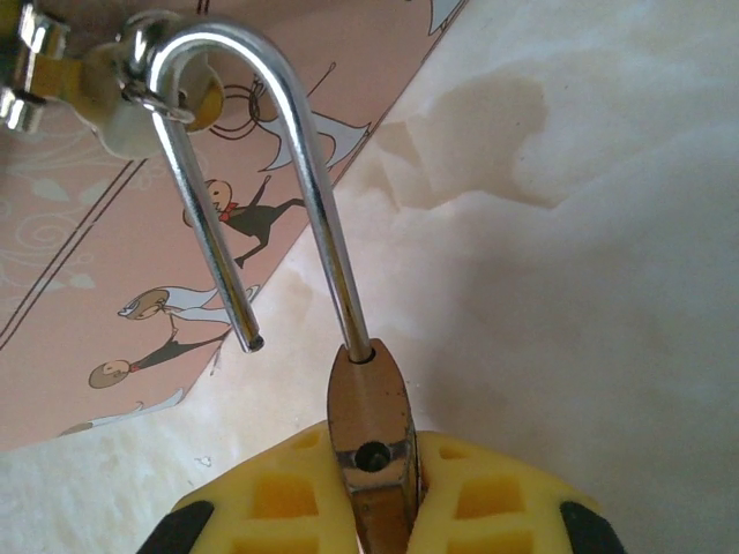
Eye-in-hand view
How much is the distance from point column 102, row 154 to the padlock at column 367, row 405? Answer in mm. Digits only.

65

What is the distance between the camera and the padlock at column 367, row 405? Answer in mm. Digits only.

80

how much deeper in the frame is point column 97, row 538 than point column 102, row 154
Answer in mm. Digits only.

120

What depth would a depth sensor at the camera report for point column 504, row 508? Answer in mm. Digits only.

71

If you measured from the camera, would point column 258, row 291 or point column 146, row 231 be closer?

point column 146, row 231

Compute the norm of the vector from point column 636, row 133 to point column 504, row 508. Answer in mm. Digits only.

67

Give the depth of point column 636, row 133 relative to the camera. Answer in mm. Digits only.

78

distance point column 97, row 538 and point column 146, row 231
Answer in mm. Digits only.

177

